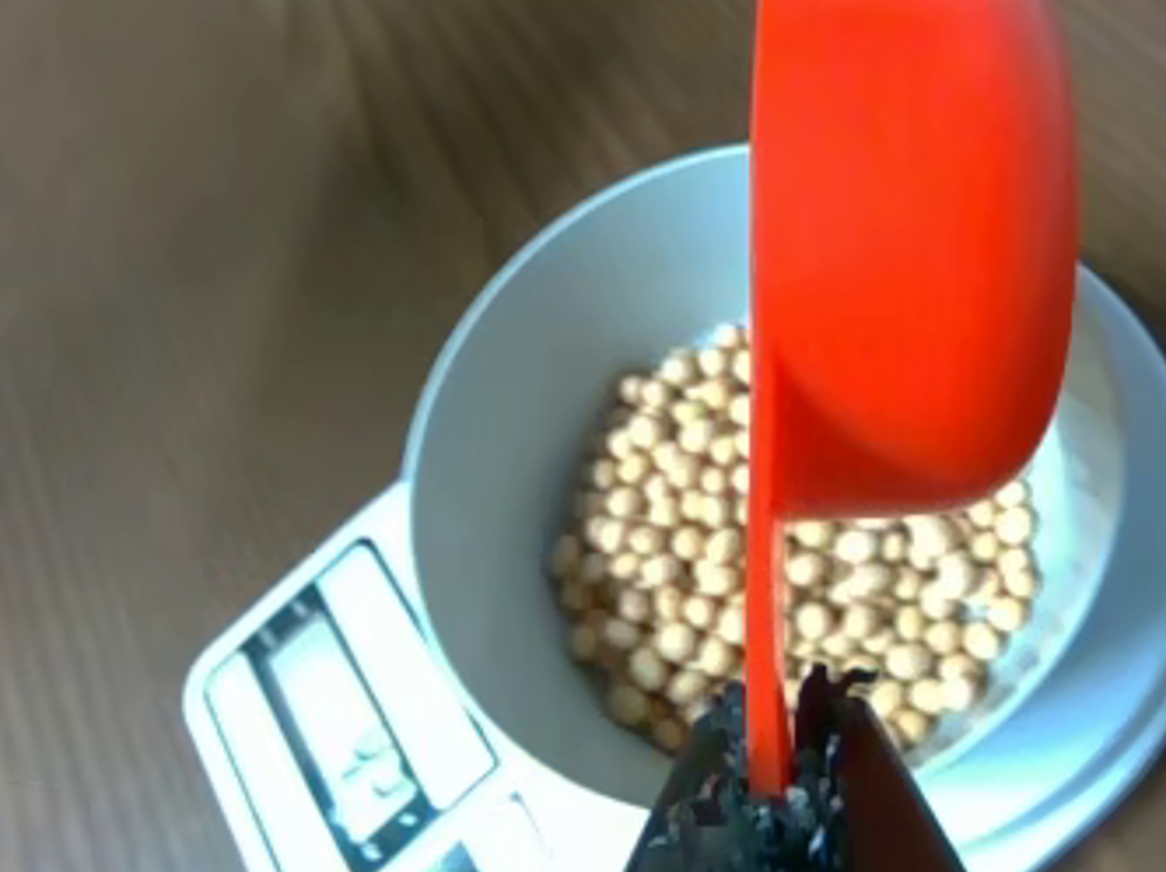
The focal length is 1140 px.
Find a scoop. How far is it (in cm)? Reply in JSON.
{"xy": [915, 120], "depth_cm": 9.6}
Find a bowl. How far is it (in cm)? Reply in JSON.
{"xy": [618, 288], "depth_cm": 22.6}
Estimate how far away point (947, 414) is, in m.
0.10
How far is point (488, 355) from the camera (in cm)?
21.2
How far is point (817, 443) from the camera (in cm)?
9.8
